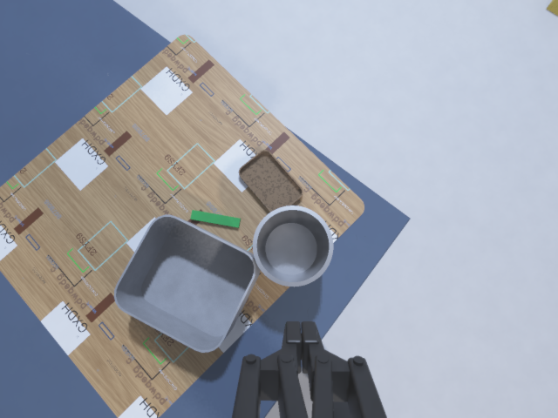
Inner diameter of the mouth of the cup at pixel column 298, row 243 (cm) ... 7.7
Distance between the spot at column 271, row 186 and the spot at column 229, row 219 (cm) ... 7.3
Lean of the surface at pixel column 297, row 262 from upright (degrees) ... 90
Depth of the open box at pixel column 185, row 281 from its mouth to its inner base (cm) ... 6.3
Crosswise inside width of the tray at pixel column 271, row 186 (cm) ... 5.0
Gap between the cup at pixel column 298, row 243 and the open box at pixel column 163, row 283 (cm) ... 0.3
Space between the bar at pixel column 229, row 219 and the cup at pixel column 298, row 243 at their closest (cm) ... 3.6
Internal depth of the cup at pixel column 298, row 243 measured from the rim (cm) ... 8.4
